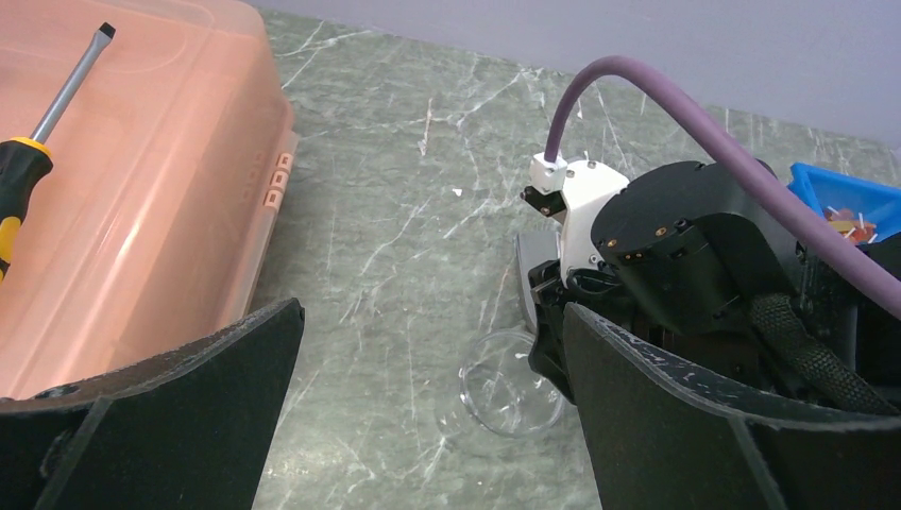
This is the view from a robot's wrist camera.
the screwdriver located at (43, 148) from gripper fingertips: 221 millimeters
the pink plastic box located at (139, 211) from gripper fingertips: 188 millimeters
